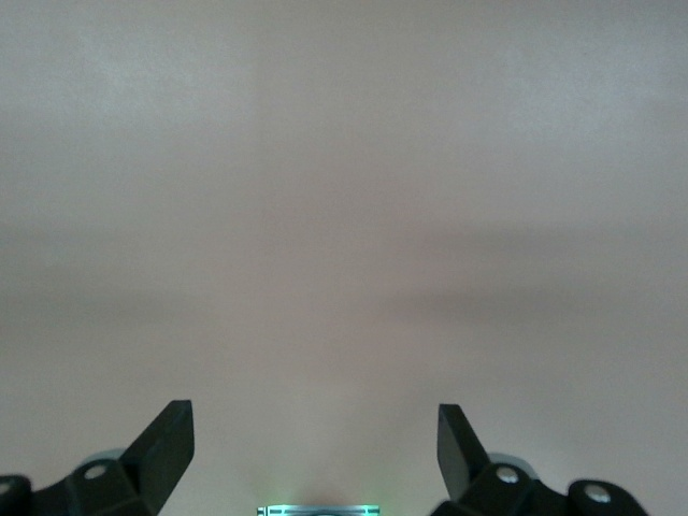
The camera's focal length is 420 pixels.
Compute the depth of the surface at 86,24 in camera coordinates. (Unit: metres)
0.460 metres
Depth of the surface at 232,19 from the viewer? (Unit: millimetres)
464 millimetres
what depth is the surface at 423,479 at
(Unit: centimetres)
66.3 centimetres
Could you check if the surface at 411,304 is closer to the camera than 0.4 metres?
nope
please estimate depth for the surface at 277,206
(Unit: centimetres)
52.8 centimetres
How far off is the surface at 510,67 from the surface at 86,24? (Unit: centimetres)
48.5 centimetres
